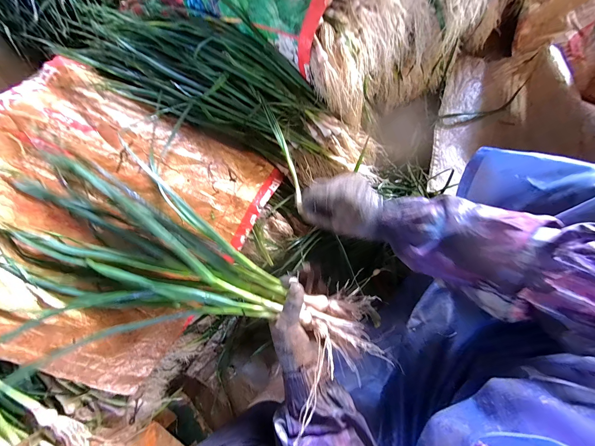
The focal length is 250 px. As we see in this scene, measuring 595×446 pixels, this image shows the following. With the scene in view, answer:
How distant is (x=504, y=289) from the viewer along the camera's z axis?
0.29 meters

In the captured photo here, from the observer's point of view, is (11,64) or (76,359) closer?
(76,359)

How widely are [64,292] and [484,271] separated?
573 mm

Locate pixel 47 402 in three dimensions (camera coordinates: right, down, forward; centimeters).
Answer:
(-36.6, 26.4, 37.0)

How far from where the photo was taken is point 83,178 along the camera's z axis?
43.7 centimetres

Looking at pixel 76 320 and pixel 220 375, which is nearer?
pixel 76 320

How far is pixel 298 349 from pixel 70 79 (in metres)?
0.68

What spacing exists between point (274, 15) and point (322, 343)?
0.52 metres

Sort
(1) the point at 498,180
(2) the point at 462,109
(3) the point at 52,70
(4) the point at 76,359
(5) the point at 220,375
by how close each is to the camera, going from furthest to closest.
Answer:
(2) the point at 462,109
(5) the point at 220,375
(3) the point at 52,70
(1) the point at 498,180
(4) the point at 76,359

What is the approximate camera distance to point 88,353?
0.36 m

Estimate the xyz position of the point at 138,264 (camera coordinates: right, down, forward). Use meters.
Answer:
(-0.240, 0.063, 0.381)

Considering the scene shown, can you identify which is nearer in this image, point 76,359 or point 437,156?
point 76,359

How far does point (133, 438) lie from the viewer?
41.6 centimetres

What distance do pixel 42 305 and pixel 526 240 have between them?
626 millimetres

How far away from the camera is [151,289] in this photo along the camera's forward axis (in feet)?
1.17

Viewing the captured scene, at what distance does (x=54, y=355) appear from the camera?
35.2 centimetres

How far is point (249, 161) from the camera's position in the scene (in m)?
0.51

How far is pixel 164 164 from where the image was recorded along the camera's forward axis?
45.9 centimetres

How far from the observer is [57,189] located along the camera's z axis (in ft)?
1.44

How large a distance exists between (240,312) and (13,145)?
0.52m

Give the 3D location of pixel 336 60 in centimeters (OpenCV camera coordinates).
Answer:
(6.5, -26.9, 42.2)

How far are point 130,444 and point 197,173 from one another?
1.506 ft

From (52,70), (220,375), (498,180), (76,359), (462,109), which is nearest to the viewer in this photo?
(76,359)
